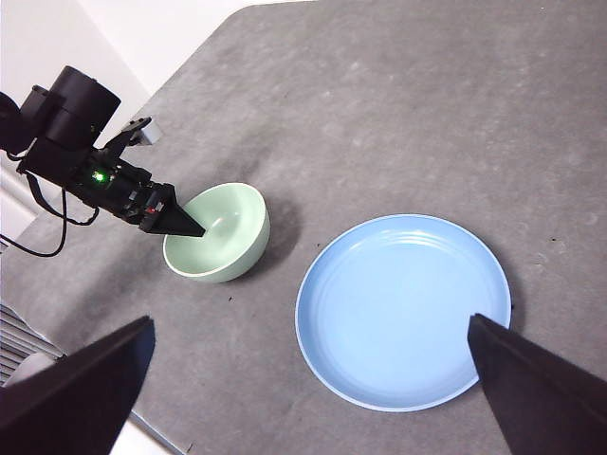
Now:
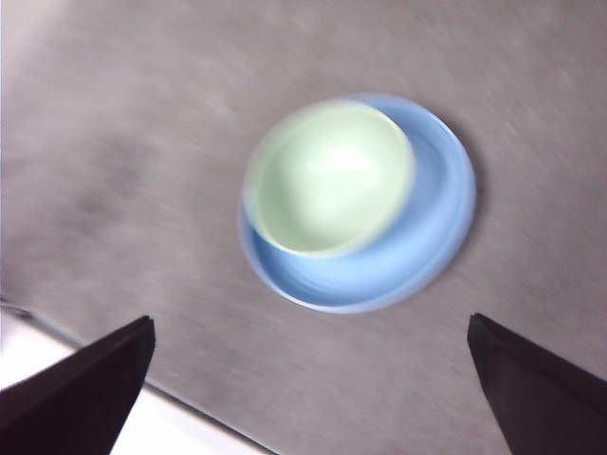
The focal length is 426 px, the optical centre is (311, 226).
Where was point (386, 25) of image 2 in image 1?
[439, 159]
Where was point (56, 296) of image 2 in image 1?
hidden
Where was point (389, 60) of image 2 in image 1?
[440, 187]
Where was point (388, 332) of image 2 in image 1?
[420, 438]
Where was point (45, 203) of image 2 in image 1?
[115, 267]
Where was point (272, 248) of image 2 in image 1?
[316, 338]
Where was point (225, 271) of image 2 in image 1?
[268, 353]
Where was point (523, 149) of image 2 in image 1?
[559, 280]
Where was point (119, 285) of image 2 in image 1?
[167, 352]
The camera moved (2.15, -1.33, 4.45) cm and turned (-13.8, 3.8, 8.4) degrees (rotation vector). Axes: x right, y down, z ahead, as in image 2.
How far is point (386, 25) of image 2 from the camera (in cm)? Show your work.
In image 1: (439, 159)
Lens distortion: small
Without the rotation = (439, 159) rotated by (13.8, -3.8, -8.4) degrees = (398, 32)
Shift in x = 398 - 386 = 12 px
Pixels from centre = 398 - 311 = 87 px
Depth = (focal length * move right - pixels from centre * move ahead) / shift = (426 * 2.15 - 87 * 4.45) / 12 = (915.9 - 387.15) / 12 = 528.75 / 12 = 44.1 cm
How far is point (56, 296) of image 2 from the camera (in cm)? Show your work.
In image 1: hidden, so can't triangulate
Depth ~ 48.7 cm
